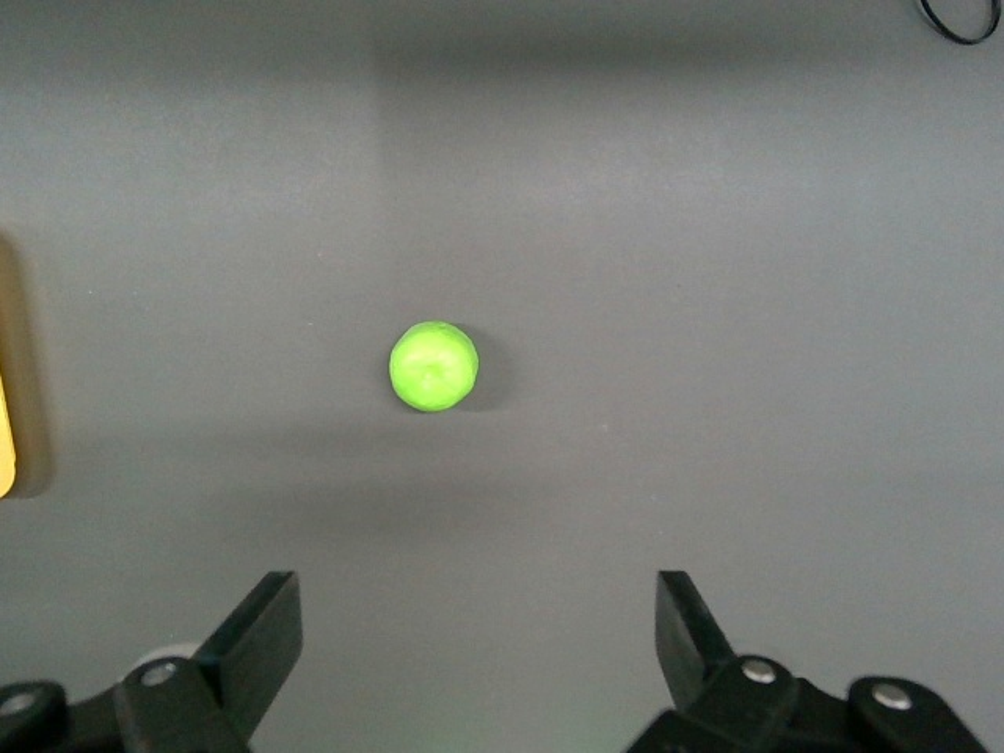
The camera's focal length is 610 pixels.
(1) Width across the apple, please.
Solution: Approximately 7.7 centimetres.
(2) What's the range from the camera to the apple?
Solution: Approximately 50.0 centimetres.
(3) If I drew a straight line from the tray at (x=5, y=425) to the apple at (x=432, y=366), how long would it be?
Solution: Approximately 41.8 centimetres.
